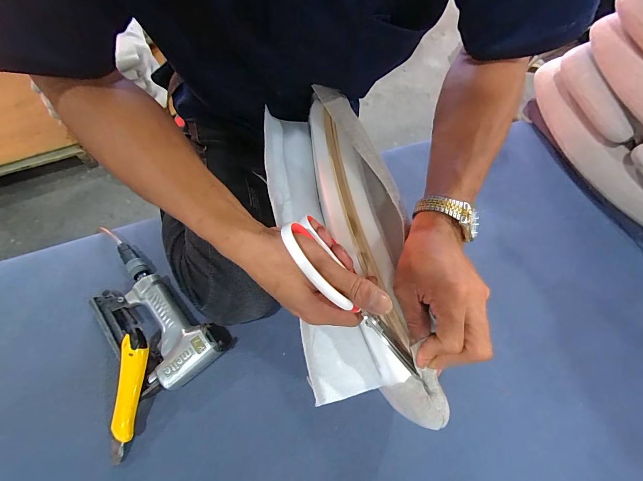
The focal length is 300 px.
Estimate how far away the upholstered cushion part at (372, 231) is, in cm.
34.5
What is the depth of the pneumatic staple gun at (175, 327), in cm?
45.9
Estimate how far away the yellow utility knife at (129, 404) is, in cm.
40.4
